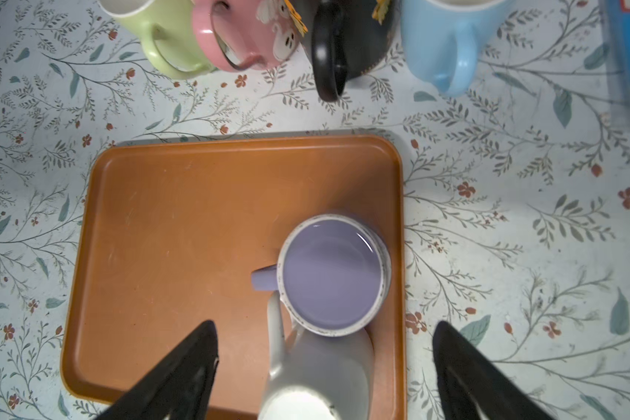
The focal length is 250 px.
Query: I need the gripper to get away from the white mug at (319, 382). In the image, should it go down or up?
Result: Up
Query: Should the gripper move to the right or to the left in order to line up with the pink mug at (240, 9)?
Result: Left
Query: The pink mug at (240, 9) doesn't move, so does the white mug at (319, 382) have to travel farther from the camera or closer to the camera to get to it?
Result: Farther
Query: I need the white mug at (319, 382) at the orange tray at (193, 210). Do I move it left or right in the picture?
Result: Left
Query: Suppose the purple mug at (329, 277) doesn't move. Would the orange tray at (193, 210) have to travel farther from the camera or closer to the camera to reach it?
Result: Closer
Query: With the purple mug at (329, 277) as the reference, is the orange tray at (193, 210) to its left or right in the image?
Result: Left
Query: To get the orange tray at (193, 210) to the white mug at (319, 382), which way does it have to go in the frame: down or up?
Result: Down
Query: In the wrist camera image, which vertical direction is the orange tray at (193, 210) from the pink mug at (240, 9)? Reply with down or up.
Result: Down
